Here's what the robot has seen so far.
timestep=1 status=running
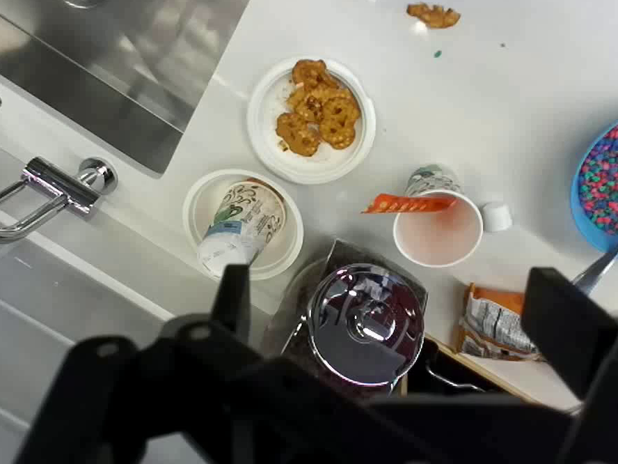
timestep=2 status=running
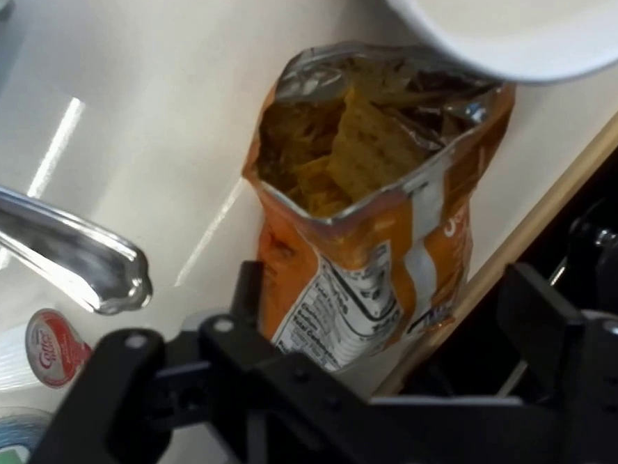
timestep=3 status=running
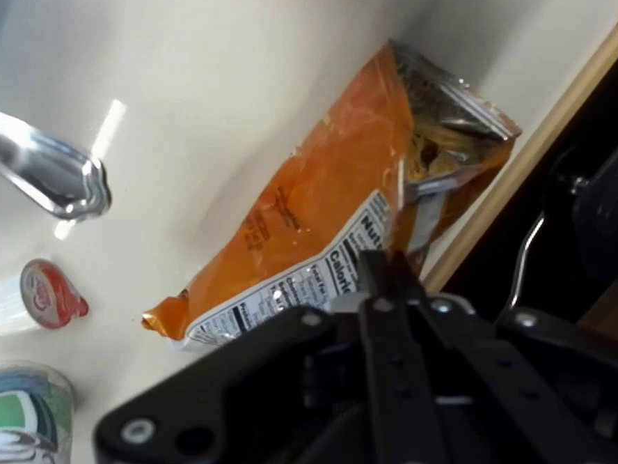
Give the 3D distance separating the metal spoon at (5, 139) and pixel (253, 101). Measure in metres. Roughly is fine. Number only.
0.11
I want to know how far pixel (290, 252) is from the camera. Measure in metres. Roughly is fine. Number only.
0.20
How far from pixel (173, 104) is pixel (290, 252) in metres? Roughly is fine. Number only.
0.09
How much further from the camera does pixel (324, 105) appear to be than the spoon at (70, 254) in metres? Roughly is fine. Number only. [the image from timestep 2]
0.06
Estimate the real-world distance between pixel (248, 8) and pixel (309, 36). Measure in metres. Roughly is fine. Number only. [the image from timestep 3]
0.03
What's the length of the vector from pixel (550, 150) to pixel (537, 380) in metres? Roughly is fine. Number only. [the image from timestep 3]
0.21
